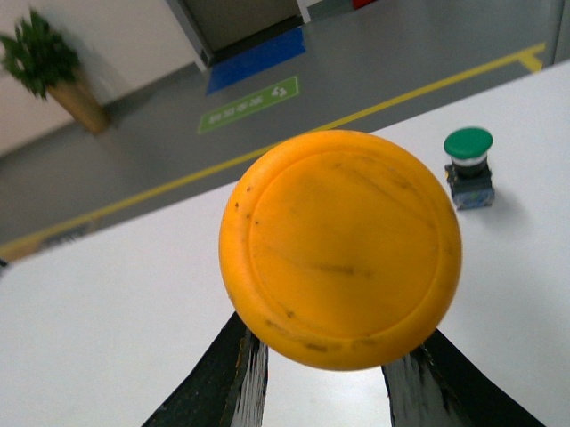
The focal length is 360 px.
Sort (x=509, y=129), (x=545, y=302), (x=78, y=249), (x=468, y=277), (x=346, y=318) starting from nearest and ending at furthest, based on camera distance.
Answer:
(x=346, y=318) → (x=545, y=302) → (x=468, y=277) → (x=509, y=129) → (x=78, y=249)

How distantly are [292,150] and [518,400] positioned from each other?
0.867ft

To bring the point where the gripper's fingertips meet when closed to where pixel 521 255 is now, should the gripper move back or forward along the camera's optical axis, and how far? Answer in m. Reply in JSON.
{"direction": "forward", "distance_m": 0.193}

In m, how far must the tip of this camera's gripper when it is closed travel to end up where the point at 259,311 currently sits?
0.042

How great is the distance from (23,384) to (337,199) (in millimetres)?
549

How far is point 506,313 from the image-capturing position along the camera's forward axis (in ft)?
0.885

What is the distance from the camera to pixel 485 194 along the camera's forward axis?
0.319m

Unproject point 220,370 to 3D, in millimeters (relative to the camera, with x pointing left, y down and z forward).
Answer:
(12, 28, 65)

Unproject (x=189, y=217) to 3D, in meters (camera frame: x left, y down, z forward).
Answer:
(0.144, -0.001, 0.528)

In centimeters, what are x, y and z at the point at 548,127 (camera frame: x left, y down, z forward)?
(-27.4, -9.5, 36.7)

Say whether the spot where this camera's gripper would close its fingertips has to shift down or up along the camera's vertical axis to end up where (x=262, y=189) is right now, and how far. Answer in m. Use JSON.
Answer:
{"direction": "up", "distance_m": 0.028}

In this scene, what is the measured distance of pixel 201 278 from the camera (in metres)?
0.433

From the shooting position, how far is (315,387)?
29.3cm

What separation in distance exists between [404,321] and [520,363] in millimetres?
250

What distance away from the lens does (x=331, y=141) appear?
0.064 meters

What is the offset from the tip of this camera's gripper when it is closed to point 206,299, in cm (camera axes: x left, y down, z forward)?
(10.0, 7.2, 30.8)

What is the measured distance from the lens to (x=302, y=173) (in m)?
0.063

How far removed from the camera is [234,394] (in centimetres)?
6.0

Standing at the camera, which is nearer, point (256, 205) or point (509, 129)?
point (256, 205)

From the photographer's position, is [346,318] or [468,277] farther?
[468,277]

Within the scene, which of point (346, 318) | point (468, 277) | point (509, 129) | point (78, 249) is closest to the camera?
point (346, 318)

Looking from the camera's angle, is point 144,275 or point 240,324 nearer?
point 240,324

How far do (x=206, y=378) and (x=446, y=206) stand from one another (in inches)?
2.12

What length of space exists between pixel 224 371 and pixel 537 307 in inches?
11.23

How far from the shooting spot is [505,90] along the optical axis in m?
0.430

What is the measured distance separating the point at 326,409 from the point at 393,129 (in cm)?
34.3

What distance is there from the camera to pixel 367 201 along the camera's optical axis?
6.2 cm
